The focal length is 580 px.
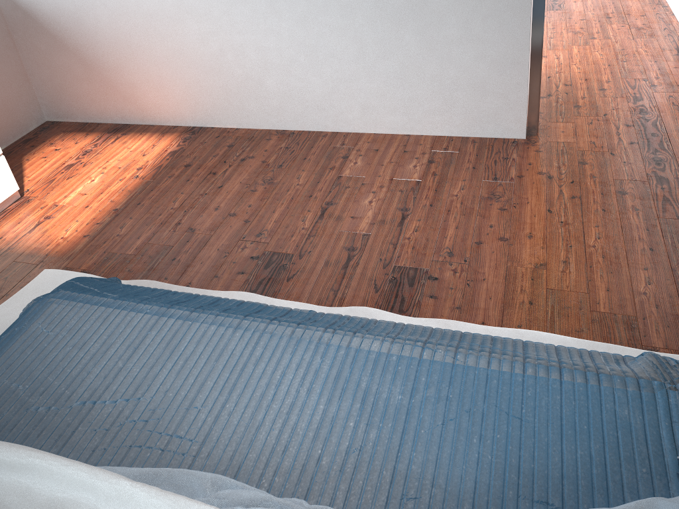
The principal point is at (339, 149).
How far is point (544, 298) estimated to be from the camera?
193cm

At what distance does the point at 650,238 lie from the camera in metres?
2.12

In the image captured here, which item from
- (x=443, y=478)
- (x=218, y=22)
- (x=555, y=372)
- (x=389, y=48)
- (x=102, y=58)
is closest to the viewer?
(x=443, y=478)

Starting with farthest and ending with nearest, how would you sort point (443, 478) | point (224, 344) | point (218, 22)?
point (218, 22) → point (224, 344) → point (443, 478)

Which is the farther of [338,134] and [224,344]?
[338,134]

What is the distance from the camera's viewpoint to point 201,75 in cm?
324

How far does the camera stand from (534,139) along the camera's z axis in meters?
2.83

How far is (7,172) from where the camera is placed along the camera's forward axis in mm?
2826

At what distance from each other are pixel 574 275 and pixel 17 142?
3211 millimetres

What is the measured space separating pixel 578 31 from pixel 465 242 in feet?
8.11

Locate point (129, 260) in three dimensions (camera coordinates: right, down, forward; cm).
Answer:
(-86, 45, 238)

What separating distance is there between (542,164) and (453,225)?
23.7 inches

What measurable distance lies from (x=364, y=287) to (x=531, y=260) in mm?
614

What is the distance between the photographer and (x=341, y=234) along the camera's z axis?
7.73ft

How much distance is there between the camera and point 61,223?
268 cm

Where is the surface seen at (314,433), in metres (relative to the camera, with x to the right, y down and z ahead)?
(-0.05, 0.62, 1.27)

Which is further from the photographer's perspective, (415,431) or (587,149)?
(587,149)

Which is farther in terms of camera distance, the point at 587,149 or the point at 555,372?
the point at 587,149

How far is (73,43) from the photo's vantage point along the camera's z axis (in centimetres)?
339

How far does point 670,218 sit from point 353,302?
126 centimetres

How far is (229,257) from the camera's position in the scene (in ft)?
7.60

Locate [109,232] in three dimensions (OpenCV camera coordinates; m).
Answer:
(-1.02, 0.37, 2.58)

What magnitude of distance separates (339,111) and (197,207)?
0.91m
